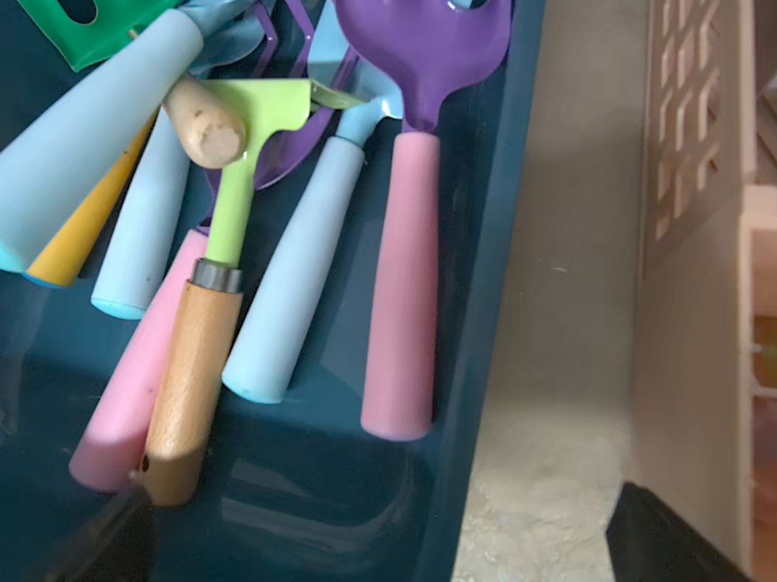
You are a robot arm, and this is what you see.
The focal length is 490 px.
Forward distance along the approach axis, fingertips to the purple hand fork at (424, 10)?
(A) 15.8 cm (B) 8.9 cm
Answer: (A) 15.8 cm
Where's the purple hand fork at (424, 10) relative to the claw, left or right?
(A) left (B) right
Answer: (B) right
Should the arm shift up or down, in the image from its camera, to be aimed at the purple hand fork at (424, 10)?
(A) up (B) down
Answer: (A) up
